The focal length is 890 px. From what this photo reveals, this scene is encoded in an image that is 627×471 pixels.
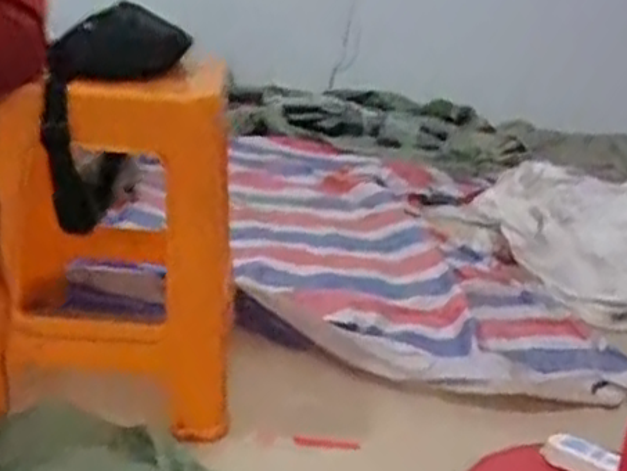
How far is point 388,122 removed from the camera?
2597mm

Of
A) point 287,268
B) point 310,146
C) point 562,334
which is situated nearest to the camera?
point 562,334

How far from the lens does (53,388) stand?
1.185 meters

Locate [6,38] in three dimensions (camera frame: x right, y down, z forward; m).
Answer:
(-0.373, -0.240, 1.073)

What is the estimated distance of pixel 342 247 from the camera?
5.790ft

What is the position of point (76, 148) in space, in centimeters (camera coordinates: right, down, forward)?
(-29.8, -10.9, 111.5)

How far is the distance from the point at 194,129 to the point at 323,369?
1.875 feet

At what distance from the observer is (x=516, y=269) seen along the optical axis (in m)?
1.656

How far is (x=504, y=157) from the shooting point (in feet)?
7.931

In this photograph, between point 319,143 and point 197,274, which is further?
point 319,143

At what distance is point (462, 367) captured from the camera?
144.0 cm

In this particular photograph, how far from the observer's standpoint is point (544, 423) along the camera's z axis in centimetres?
129.7

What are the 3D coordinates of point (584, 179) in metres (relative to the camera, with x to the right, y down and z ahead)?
(0.624, -0.129, 2.046)

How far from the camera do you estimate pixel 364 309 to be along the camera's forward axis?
1541 mm

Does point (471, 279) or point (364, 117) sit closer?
point (471, 279)

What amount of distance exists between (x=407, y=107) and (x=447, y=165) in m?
0.318

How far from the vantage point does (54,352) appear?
118.7 cm

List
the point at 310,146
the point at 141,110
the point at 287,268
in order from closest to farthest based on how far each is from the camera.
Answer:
the point at 141,110
the point at 287,268
the point at 310,146

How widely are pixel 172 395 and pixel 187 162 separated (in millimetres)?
333

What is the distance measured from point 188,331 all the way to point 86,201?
0.717 feet

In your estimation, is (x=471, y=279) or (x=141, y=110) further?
(x=471, y=279)

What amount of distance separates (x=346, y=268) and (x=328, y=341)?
301 mm

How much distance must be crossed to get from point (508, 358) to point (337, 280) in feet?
1.305
